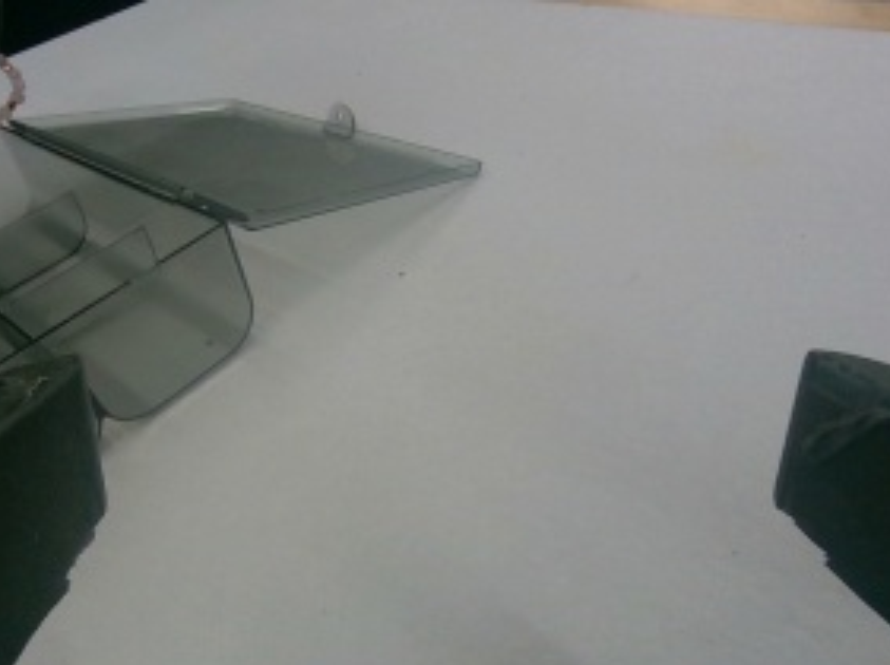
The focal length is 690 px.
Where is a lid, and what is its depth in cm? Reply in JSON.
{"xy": [264, 166], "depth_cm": 33.4}
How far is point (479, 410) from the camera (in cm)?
19.7
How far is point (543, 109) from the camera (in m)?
0.331
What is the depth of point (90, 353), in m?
0.192
